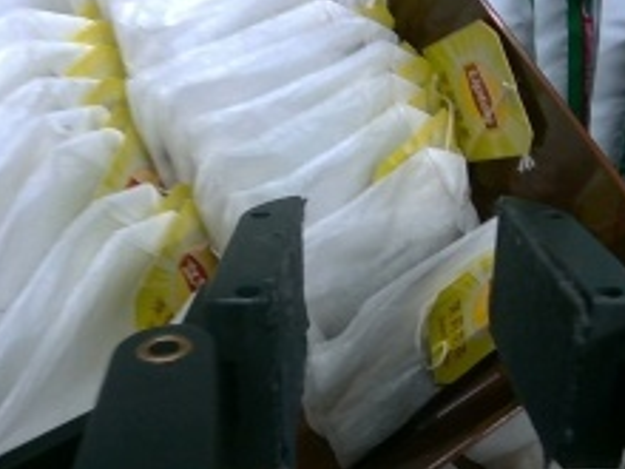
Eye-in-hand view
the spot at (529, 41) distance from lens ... 13.0 cm
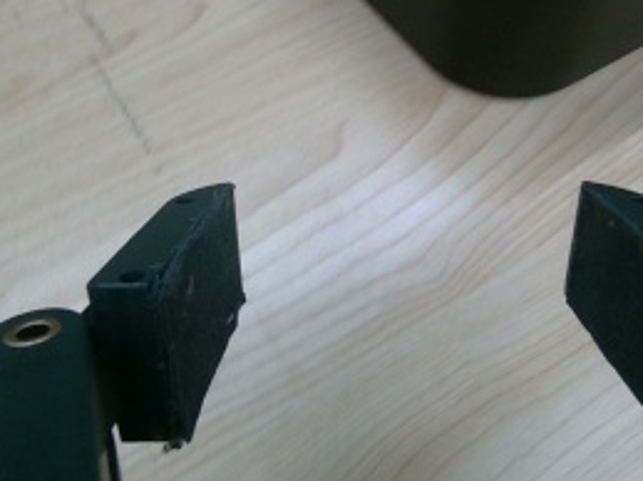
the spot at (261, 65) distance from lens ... 23.3 cm
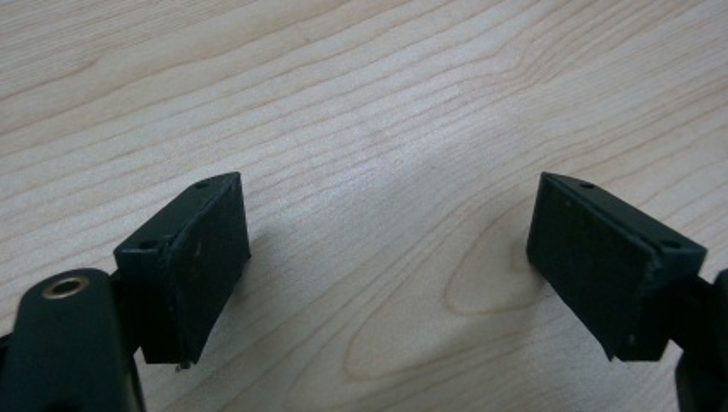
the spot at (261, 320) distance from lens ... 9.5 cm
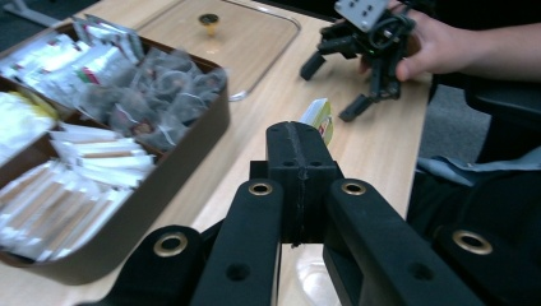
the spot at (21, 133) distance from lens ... 28.5 cm
